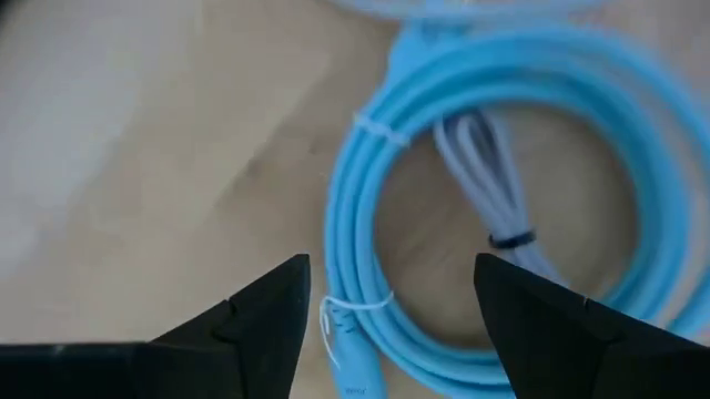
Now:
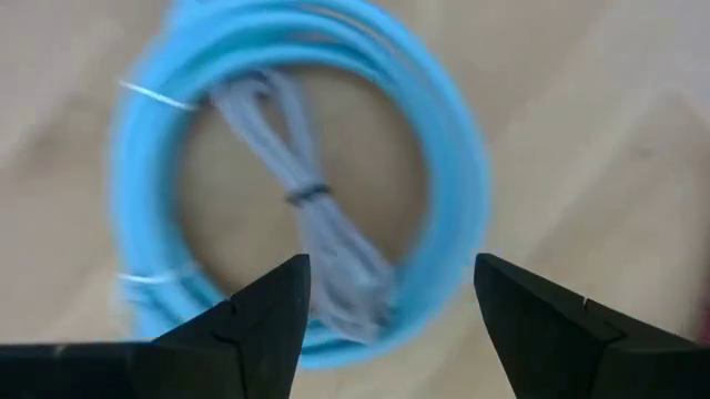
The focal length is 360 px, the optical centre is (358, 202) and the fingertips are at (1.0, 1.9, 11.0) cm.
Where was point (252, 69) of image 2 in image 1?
[471, 109]
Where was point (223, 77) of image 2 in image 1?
[446, 116]
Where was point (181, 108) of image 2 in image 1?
[401, 146]
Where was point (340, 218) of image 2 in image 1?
[545, 265]
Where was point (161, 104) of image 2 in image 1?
[386, 141]
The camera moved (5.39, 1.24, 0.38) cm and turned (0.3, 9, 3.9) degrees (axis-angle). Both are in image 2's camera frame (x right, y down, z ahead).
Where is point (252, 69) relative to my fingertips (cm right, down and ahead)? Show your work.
In image 1: (471, 109)
Lens distortion: small
Without the rotation = (471, 109) rotated by (-0.3, -9, -3.9) degrees = (405, 109)
Disparity in x = 405 - 252 = 153 px
Pixels from centre = 405 - 358 = 47 px
Depth = (focal length * move right - pixels from centre * move ahead) / disparity = (360 * 5.39 - 47 * 0.38) / 153 = (1940.4 - 17.86) / 153 = 1922.54 / 153 = 12.6 cm
Right of the camera = (x - centre x) * depth / focal length = (252 - 358) * 12.6 / 360 = -3.7 cm
Down from the camera = (y - centre y) * depth / focal length = (69 - 202) * 12.6 / 360 = -4.7 cm
From the fingertips = (right, down, depth) - fingertips = (-3.7, -4.7, 12.6) - (1.0, 1.9, 11.0) = (-4.7, -6.6, 1.6) cm
Between the fingers? no
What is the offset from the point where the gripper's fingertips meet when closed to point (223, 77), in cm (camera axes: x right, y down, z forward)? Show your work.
In image 1: (446, 116)
Lens distortion: small
Without the rotation = (446, 116) rotated by (-0.3, -9, -3.9) degrees = (382, 116)
Disparity in x = 382 - 223 = 159 px
Pixels from centre = 382 - 358 = 24 px
Depth = (focal length * move right - pixels from centre * move ahead) / disparity = (360 * 5.39 - 24 * 0.38) / 159 = (1940.4 - 9.12) / 159 = 1931.28 / 159 = 12.1 cm
Right of the camera = (x - centre x) * depth / focal length = (223 - 358) * 12.1 / 360 = -4.5 cm
Down from the camera = (y - centre y) * depth / focal length = (77 - 202) * 12.1 / 360 = -4.2 cm
From the fingertips = (right, down, depth) - fingertips = (-4.5, -4.2, 12.1) - (1.0, 1.9, 11.0) = (-5.5, -6.1, 1.1) cm
Between the fingers? no
